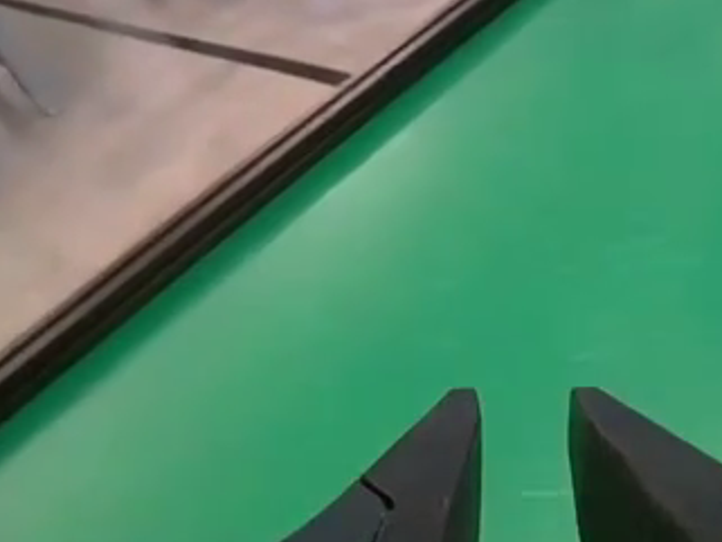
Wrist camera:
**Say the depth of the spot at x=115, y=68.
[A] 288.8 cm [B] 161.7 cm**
[A]

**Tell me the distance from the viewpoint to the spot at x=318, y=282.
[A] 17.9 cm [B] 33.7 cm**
[B]

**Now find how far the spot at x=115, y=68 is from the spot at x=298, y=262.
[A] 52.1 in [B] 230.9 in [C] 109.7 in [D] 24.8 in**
[C]

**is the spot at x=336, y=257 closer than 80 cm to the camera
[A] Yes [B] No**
[A]

